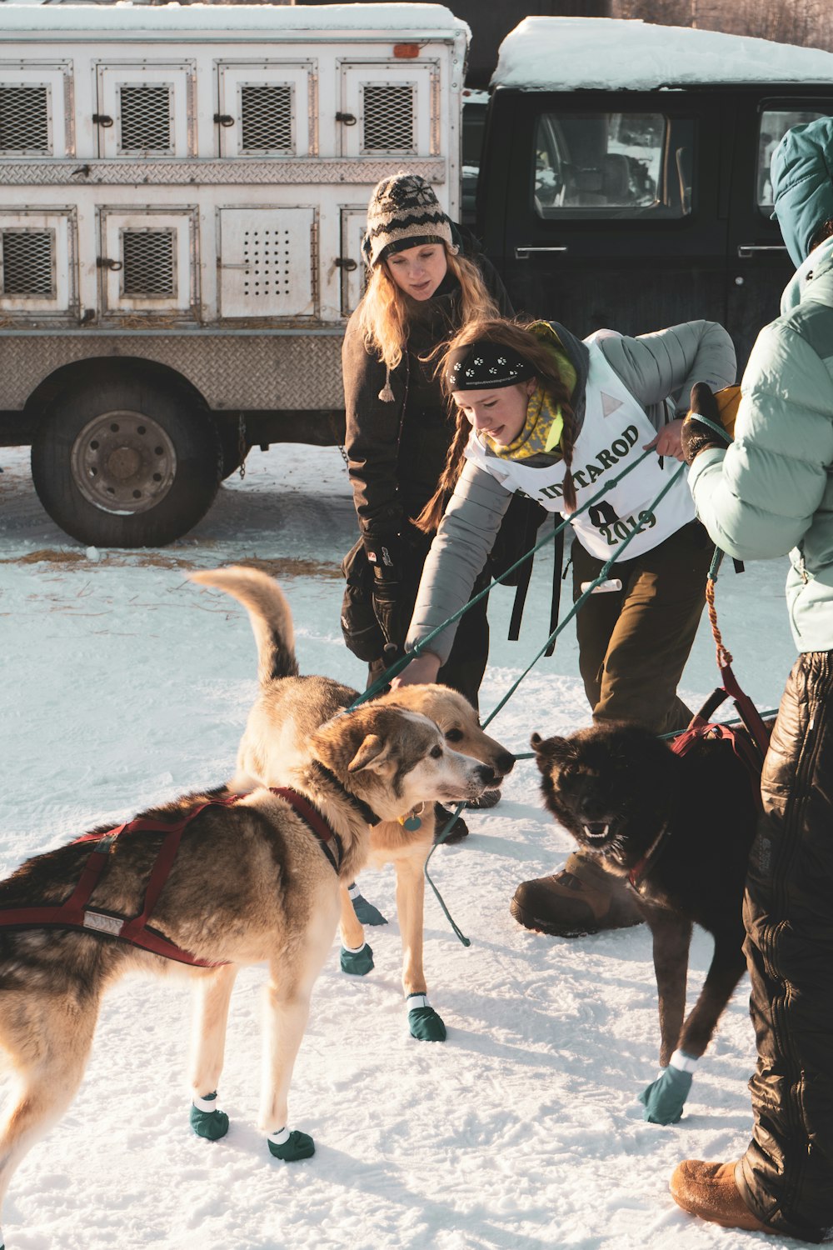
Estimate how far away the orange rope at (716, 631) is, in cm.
236.9
